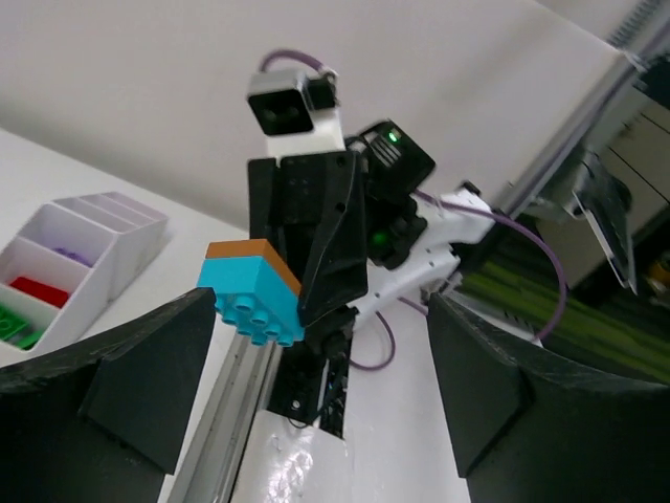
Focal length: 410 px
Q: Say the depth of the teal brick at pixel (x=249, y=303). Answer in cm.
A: 18.4 centimeters
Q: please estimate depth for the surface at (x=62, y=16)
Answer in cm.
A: 65.2 centimeters
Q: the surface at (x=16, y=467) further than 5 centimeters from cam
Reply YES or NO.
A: YES
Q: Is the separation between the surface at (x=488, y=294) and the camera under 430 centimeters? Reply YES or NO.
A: YES
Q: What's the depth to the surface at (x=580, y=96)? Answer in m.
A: 0.607 meters
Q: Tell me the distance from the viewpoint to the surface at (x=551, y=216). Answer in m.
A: 0.844 meters
